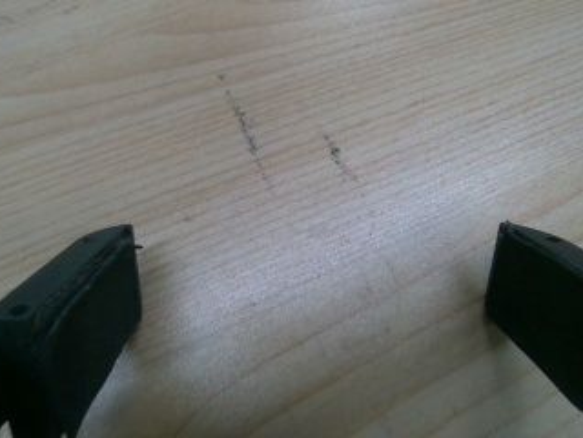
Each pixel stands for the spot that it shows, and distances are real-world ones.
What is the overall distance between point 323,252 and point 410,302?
0.03 m

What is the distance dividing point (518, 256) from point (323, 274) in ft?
0.14

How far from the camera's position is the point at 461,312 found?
0.331ft

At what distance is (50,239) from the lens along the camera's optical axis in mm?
102

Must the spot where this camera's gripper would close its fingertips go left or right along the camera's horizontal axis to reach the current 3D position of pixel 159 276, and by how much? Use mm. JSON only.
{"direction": "left", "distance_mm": 38}

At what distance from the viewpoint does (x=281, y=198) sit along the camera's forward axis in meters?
0.11

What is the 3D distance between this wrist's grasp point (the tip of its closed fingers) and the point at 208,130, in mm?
44

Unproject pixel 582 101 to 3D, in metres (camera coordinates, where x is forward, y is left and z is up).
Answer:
(0.123, -0.087, 0.035)

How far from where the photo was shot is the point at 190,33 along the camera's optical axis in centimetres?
12.6

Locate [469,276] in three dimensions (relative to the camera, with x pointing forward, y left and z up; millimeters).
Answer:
(104, -46, -15)

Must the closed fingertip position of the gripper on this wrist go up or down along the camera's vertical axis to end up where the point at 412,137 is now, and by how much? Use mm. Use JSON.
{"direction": "up", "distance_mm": 31}

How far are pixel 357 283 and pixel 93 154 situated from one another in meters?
0.08

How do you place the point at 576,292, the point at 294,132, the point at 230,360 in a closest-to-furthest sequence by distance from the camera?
the point at 576,292, the point at 230,360, the point at 294,132

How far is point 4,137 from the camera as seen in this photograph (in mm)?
111

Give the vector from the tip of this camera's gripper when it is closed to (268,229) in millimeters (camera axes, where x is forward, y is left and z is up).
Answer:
(-8, 10, 5)

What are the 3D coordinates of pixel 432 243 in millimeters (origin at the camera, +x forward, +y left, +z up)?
(106, -37, -7)

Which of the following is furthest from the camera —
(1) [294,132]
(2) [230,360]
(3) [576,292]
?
(1) [294,132]

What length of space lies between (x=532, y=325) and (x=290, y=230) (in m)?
0.06

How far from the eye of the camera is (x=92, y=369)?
6.8 centimetres

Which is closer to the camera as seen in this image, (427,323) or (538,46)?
(427,323)

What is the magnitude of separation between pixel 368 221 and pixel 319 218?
13 millimetres

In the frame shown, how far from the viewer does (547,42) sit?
130 mm

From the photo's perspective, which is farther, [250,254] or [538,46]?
[538,46]

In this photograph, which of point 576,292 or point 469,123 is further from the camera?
point 469,123

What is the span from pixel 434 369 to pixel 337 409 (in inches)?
0.99

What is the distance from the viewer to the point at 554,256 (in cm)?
7.3

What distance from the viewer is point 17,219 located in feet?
0.34
